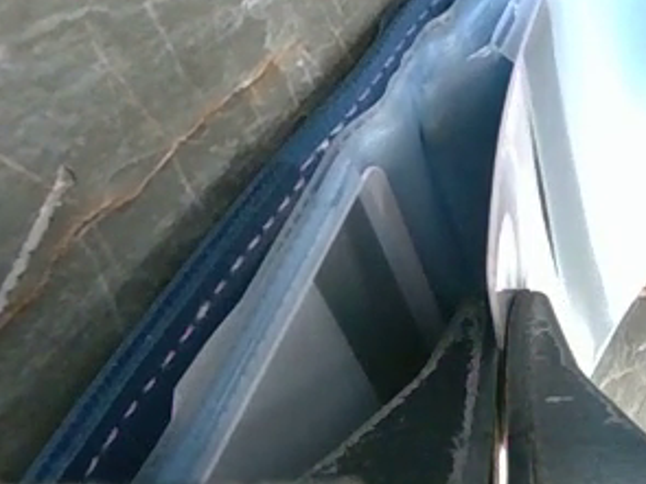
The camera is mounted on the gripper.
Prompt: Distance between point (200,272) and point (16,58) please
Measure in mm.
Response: 30

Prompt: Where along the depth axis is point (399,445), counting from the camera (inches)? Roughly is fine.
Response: 4

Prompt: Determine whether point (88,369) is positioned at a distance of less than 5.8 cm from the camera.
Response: no

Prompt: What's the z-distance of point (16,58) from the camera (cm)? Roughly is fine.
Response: 9

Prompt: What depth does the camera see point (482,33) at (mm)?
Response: 128

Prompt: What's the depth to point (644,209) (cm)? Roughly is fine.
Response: 18

